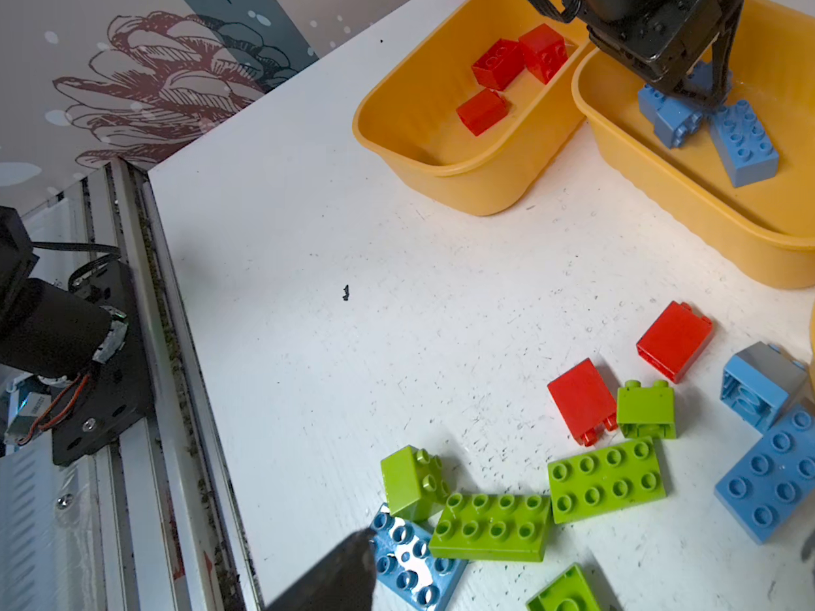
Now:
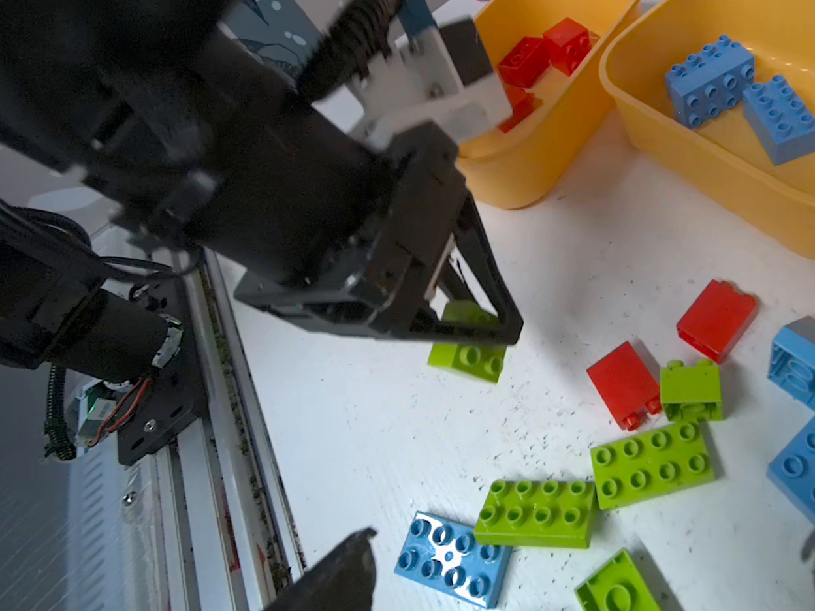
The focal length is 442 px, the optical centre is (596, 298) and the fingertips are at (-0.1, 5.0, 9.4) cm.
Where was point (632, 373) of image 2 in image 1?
[591, 390]
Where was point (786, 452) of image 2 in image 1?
[732, 473]
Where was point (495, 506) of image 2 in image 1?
[452, 520]
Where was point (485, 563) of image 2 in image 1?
[438, 575]
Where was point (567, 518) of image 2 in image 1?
[522, 533]
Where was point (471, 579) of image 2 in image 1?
[421, 588]
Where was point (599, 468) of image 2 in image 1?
[556, 483]
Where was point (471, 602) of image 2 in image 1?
out of view
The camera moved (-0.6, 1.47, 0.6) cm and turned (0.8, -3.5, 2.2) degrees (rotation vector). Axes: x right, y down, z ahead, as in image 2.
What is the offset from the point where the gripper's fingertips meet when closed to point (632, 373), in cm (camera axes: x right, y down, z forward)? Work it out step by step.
Match in image 1: (591, 390)
Lens distortion: small
With the camera's turn undone = (591, 390) rotated by (-0.8, 3.5, -2.2) degrees = (622, 396)
Disparity in y = 396 - 373 = 23 px
Pixels from centre = 396 - 298 = 98 px
Depth = (focal length × move down - pixels from centre × move ahead) / disparity = (442 × 1.47 - 98 × 0.6) / 23 = (649.74 - 58.8) / 23 = 590.94 / 23 = 25.7 cm
Right of the camera ≈ 2.1 cm
Down from the camera ≈ 4.1 cm
From the fingertips = (right, down, depth) - fingertips = (2.1, 4.1, 25.7) - (-0.1, 5.0, 9.4) = (2.2, -0.9, 16.3) cm
Is that point where the fingertips would close? no
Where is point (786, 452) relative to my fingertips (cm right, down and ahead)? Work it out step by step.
Match in image 1: (732, 473)
Lens distortion: small
With the camera's turn undone = (732, 473) rotated by (-0.8, 3.5, -2.2) degrees = (770, 478)
Disparity in y = 478 - 452 = 26 px
Pixels from centre = 478 - 298 = 180 px
Depth = (focal length × move down - pixels from centre × move ahead) / disparity = (442 × 1.47 - 180 × 0.6) / 26 = (649.74 - 108) / 26 = 541.74 / 26 = 20.8 cm
Right of the camera ≈ 9.0 cm
Down from the camera ≈ 6.8 cm
From the fingertips = (right, down, depth) - fingertips = (9.0, 6.8, 20.8) - (-0.1, 5.0, 9.4) = (9.1, 1.8, 11.4) cm
Is that point where the fingertips would close? no
